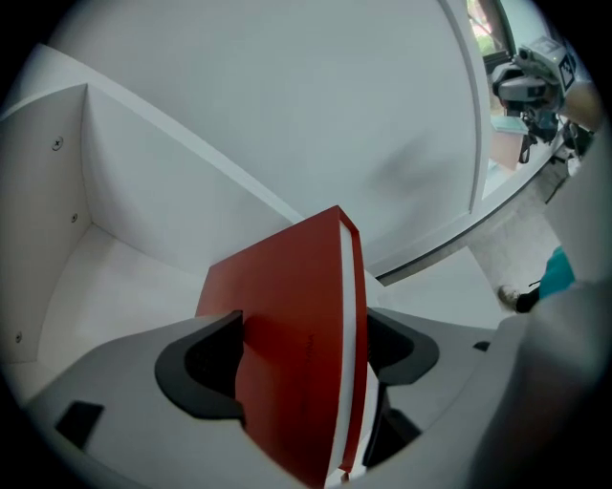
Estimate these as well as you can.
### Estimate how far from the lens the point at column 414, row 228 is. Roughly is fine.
The point at column 414, row 228 sits about 0.77 m away.

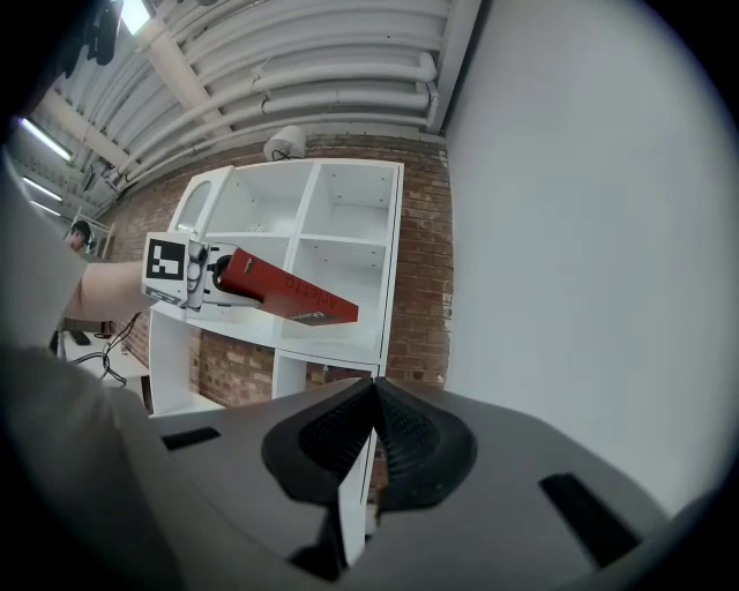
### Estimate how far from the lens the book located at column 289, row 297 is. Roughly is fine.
The book located at column 289, row 297 sits about 0.26 m away.

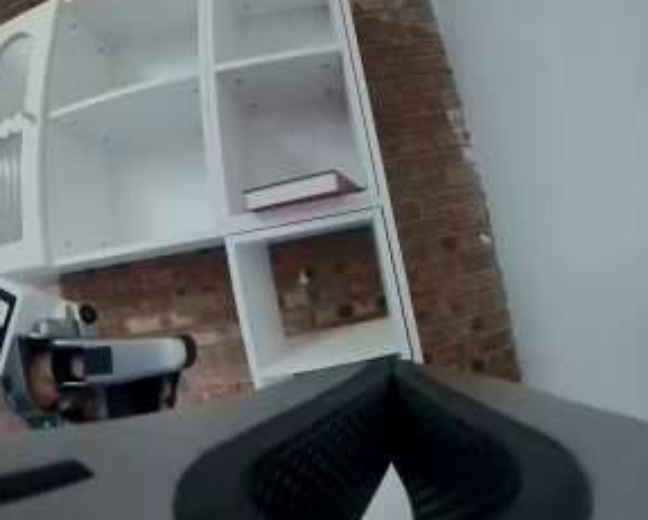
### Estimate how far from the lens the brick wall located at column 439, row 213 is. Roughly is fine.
The brick wall located at column 439, row 213 sits about 0.89 m away.

